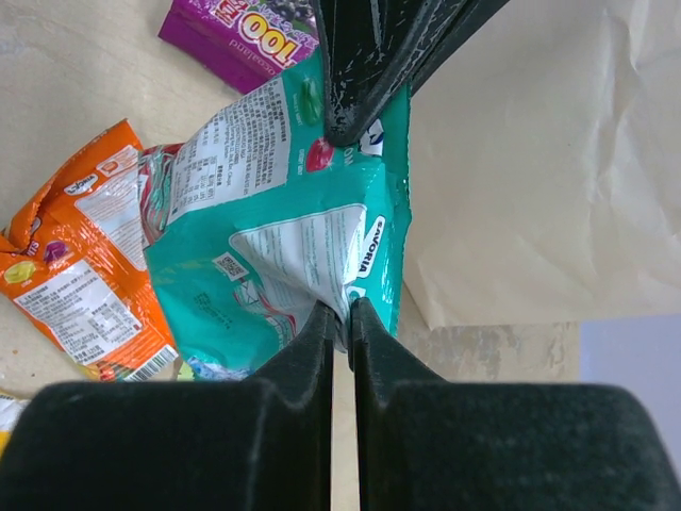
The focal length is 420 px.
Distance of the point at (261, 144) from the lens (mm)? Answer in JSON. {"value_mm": 164}
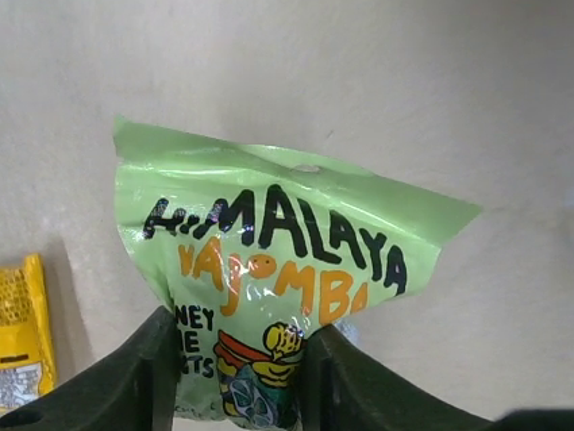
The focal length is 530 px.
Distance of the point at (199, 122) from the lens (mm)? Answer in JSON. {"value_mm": 193}
